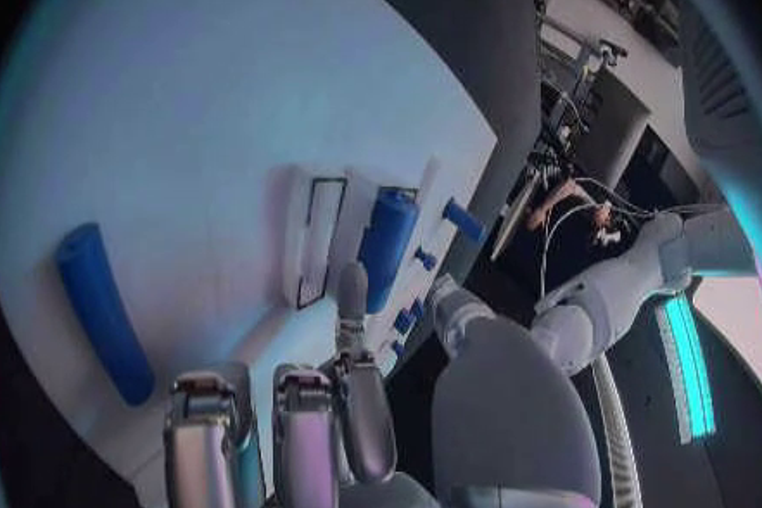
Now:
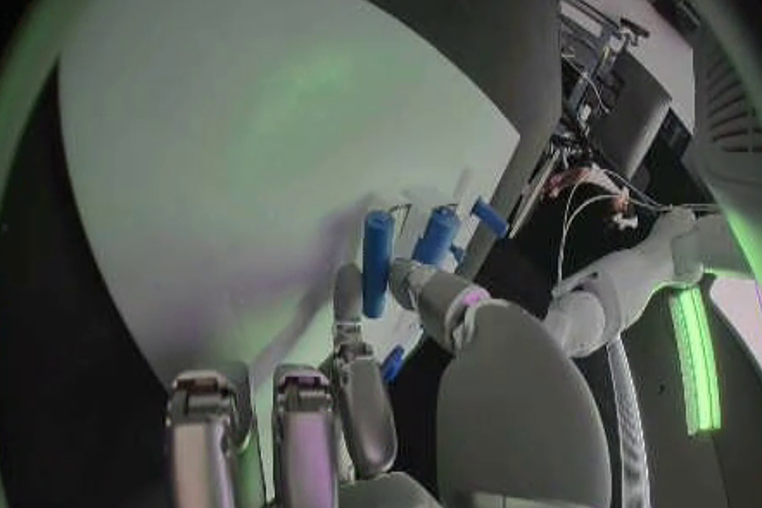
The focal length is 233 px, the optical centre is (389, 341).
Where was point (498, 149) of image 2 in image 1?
[476, 149]
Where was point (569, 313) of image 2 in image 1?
[555, 329]
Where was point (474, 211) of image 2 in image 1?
[447, 214]
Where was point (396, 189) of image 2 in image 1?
[334, 164]
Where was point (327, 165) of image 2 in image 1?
[224, 120]
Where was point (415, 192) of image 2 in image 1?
[363, 174]
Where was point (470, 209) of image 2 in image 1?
[442, 210]
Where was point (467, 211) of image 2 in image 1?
[436, 210]
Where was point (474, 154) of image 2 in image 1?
[442, 142]
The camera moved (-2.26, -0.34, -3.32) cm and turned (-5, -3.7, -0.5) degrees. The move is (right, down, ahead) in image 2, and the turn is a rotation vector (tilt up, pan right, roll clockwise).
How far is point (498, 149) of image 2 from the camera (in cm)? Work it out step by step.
Match in image 1: (476, 149)
Lens distortion: too large to triangulate
Depth ≈ 20.1 cm
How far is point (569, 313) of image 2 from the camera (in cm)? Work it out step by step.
Match in image 1: (555, 329)
Lens distortion: too large to triangulate
Depth ≈ 30.1 cm
